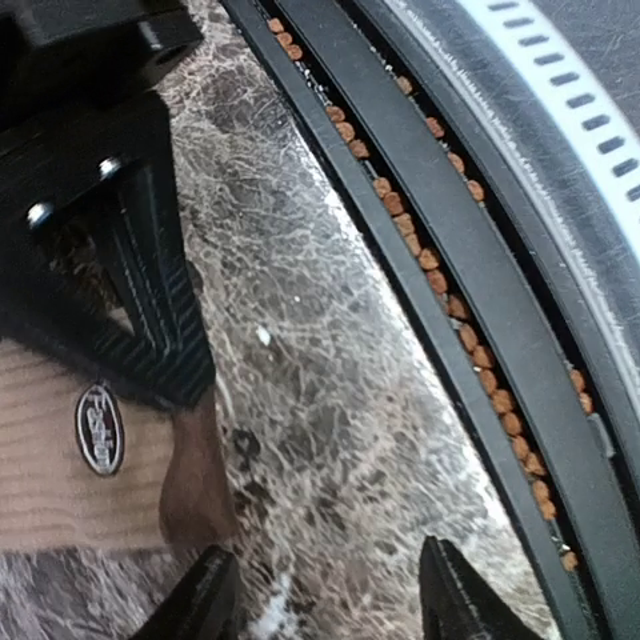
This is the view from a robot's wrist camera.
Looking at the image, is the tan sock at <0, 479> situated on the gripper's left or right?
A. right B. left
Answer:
B
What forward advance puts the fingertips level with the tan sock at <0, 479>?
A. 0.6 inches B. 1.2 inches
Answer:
B
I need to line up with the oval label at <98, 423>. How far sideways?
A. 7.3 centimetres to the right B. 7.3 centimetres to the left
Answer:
B
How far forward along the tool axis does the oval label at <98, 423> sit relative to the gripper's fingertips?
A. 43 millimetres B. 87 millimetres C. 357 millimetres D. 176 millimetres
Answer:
A
